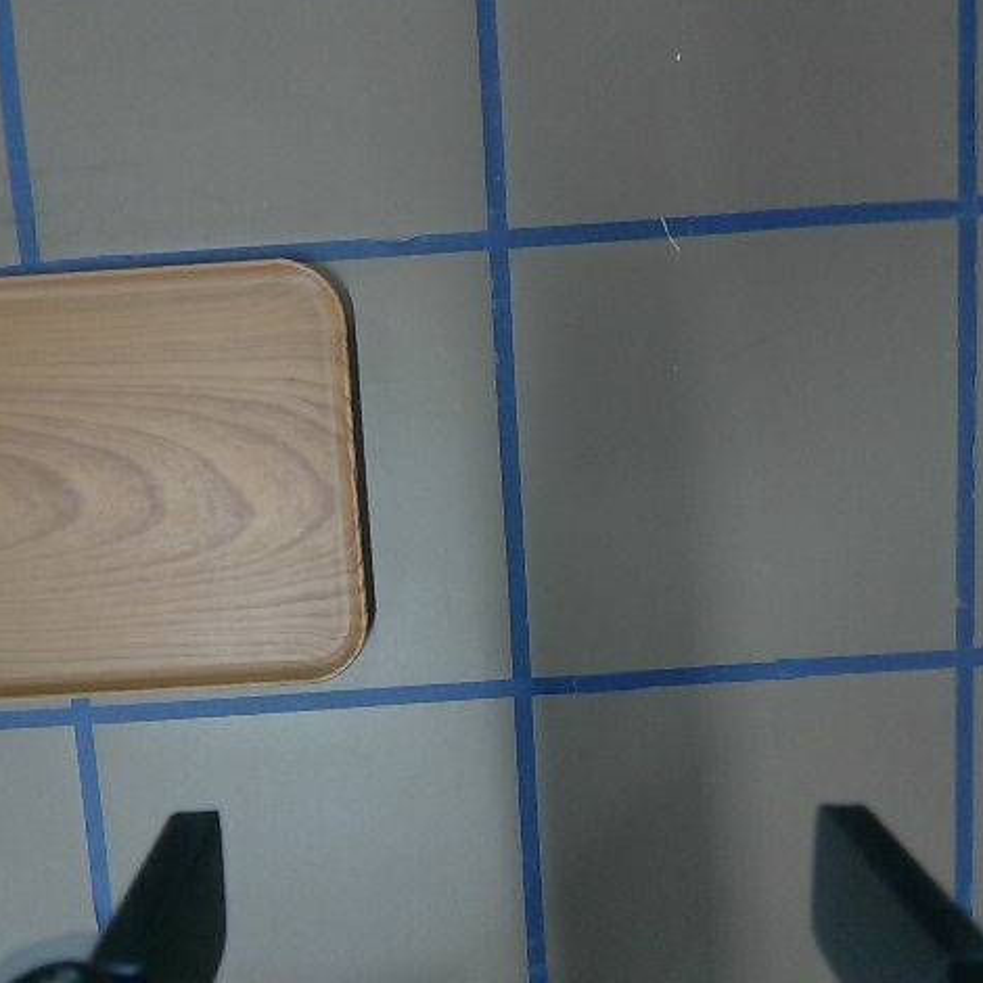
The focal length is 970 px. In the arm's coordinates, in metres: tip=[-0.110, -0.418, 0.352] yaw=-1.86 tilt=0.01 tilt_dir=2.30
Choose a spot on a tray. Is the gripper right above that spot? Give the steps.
Tray: at (51, 482)
Spot straight below the gripper: (464, 514)
Gap right in the image ≈ -0.219 m
Gap up in the image ≈ 0.020 m
Image right, in the arm's axes = (cos(yaw), sin(yaw)) = (cos(-1.86), sin(-1.86)) = (-0.285, -0.958)
Image up, in the arm's axes = (-sin(yaw), cos(yaw)) = (0.958, -0.285)
Move = gap right * image right + gap up * image up = -0.219 * (-0.285, -0.958) + 0.020 * (0.958, -0.285) = (0.082, 0.204) m
New position = tip + move = (-0.110, -0.418) + (0.082, 0.204) = (-0.028, -0.214) m
Distance to move = sqrt(0.082^2 + 0.204^2) = 0.220 m
Lined up (within 0.02 m)? 0.220 >= 0.02, so no
